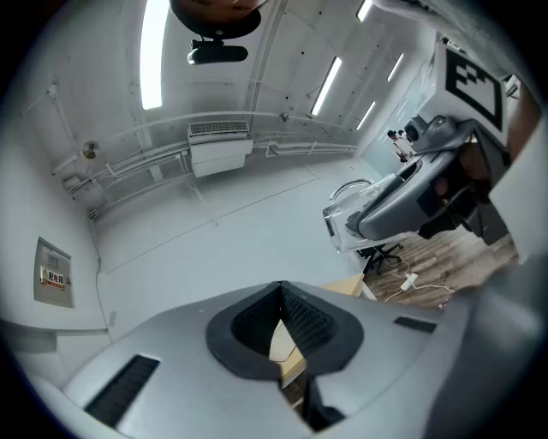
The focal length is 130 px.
Prompt: Estimate the distance between the camera and the surface at (x=333, y=141).
Response: Somewhere near 3.80 m.

Prompt: distance between the surface at (x=333, y=141) and the surface at (x=359, y=238)?
Response: Around 4.93 m.

Prompt: Depth estimate for the surface at (x=193, y=239), please.
Response: The depth is 1.46 m.

Prompt: Compute the norm of the vector from the surface at (x=355, y=161) to the surface at (x=323, y=156).
Response: About 2.12 m.

Prompt: From the surface at (x=190, y=183), how far is the surface at (x=390, y=166)?
Response: It comes to 6.69 m.

Prompt: camera to the surface at (x=355, y=161) distance pls
Response: Looks like 4.82 m.

